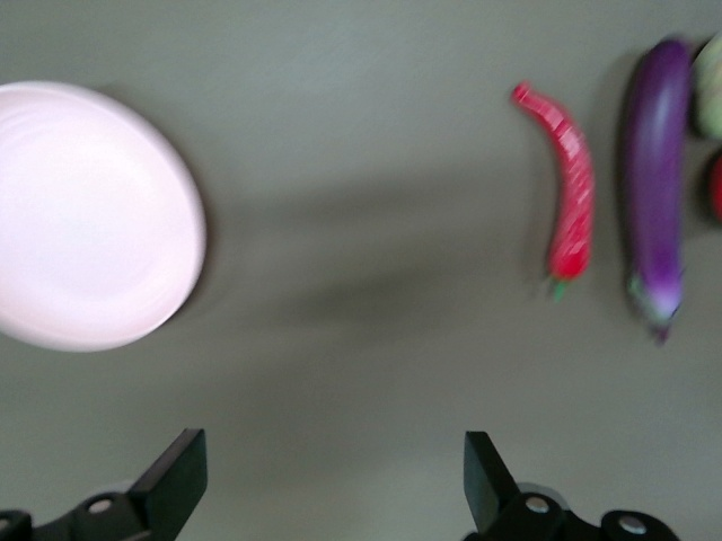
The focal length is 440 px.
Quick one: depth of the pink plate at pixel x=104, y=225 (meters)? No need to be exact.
0.34 meters

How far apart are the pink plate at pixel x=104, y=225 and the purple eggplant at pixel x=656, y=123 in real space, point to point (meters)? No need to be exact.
0.42 meters

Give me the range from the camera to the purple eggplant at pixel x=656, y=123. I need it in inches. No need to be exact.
12 inches

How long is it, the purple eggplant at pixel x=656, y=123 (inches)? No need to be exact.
9 inches

